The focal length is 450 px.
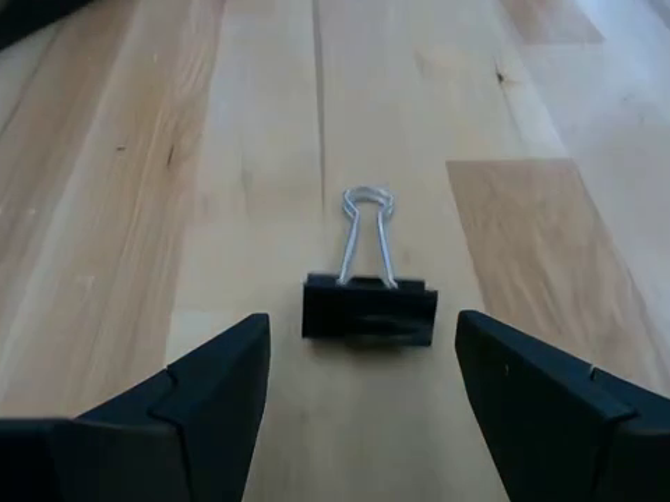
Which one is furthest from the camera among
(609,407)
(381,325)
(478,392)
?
(381,325)

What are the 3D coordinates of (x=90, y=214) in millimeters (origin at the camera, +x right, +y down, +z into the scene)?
(-81, -12, 147)

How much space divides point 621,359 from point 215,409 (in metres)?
0.106

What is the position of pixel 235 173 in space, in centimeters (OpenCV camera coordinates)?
(-3.5, -2.7, 15.9)

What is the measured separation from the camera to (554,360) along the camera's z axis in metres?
0.078

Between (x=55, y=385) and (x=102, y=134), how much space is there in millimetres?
100

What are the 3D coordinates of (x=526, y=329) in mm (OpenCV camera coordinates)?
(52, 22, 124)

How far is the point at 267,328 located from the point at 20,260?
9.0 centimetres

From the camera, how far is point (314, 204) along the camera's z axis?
0.150 meters

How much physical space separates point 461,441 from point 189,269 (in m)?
0.088

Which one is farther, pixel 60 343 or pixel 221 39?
pixel 221 39

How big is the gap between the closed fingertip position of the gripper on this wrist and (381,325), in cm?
0.9

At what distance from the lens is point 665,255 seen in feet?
0.456

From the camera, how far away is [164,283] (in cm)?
13.1

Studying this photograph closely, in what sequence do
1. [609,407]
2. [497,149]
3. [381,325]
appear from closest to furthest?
[609,407] < [381,325] < [497,149]

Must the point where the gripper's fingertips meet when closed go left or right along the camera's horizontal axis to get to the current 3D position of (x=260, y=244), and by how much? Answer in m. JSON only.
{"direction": "left", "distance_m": 0.031}

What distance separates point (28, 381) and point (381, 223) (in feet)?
0.353

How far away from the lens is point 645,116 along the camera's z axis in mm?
180

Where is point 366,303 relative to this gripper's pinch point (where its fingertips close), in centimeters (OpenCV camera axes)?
(0.0, -0.7, 0.8)

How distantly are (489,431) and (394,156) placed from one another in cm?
10.3

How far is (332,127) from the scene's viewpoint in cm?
17.4

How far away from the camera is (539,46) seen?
210 mm

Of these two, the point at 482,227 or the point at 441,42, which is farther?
the point at 441,42

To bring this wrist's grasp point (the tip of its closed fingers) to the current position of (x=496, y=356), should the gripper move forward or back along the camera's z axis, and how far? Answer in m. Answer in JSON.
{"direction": "back", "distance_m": 0.023}

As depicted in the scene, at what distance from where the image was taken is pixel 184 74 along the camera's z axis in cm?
19.5

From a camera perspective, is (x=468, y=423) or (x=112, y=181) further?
(x=112, y=181)

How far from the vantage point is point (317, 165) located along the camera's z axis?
0.161 metres
